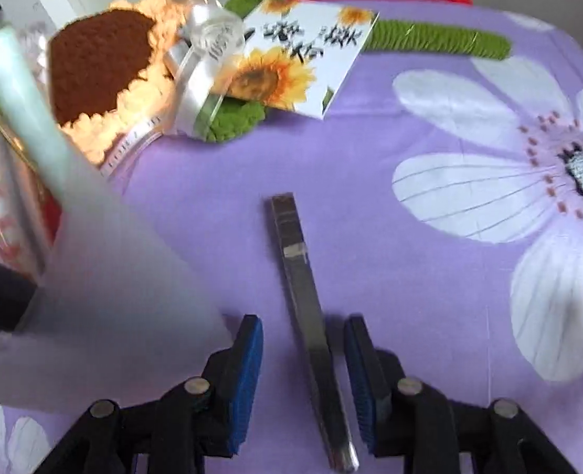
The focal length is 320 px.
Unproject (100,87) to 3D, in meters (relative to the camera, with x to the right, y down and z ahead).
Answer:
(-0.126, -0.098, 0.168)

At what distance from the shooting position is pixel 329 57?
0.544 ft

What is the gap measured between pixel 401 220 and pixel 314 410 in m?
0.091

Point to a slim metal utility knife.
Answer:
(299, 280)

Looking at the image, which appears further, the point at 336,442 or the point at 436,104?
the point at 436,104

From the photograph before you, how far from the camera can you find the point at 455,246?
0.432ft

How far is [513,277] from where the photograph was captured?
12.0 cm

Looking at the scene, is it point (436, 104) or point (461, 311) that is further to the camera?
point (436, 104)

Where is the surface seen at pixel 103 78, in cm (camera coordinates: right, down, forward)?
(-12.5, -10.4, 16.7)

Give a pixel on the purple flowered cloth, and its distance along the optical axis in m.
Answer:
(410,175), 0.151 m

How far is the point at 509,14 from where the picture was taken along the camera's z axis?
214mm

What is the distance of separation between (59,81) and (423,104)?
23.9 centimetres

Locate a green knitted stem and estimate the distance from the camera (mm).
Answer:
(441, 39), 178 mm

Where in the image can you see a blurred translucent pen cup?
(106, 290)

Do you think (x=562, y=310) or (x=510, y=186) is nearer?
(x=562, y=310)

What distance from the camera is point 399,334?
0.121 m

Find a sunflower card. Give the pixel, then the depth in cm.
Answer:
[299,54], 16.9 cm

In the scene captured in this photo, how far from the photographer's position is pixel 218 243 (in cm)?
15.4

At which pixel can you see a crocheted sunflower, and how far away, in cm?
(95, 59), 16.1 cm

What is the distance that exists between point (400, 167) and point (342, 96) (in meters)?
0.063

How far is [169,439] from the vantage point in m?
0.058

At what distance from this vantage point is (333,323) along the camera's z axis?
5.02 inches

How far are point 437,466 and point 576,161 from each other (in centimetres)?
19.7
